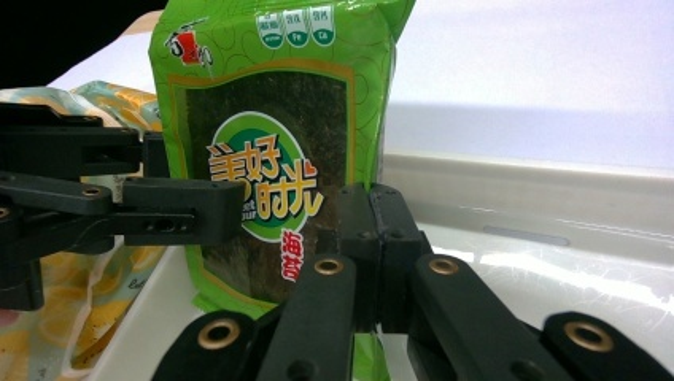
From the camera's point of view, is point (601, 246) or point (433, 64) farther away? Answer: point (433, 64)
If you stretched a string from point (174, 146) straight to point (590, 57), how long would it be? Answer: approximately 23.3 cm
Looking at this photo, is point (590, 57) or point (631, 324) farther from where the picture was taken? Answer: point (590, 57)
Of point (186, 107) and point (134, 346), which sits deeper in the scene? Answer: point (134, 346)
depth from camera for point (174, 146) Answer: approximately 13.9 cm
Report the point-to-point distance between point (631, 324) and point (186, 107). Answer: approximately 18.2 cm
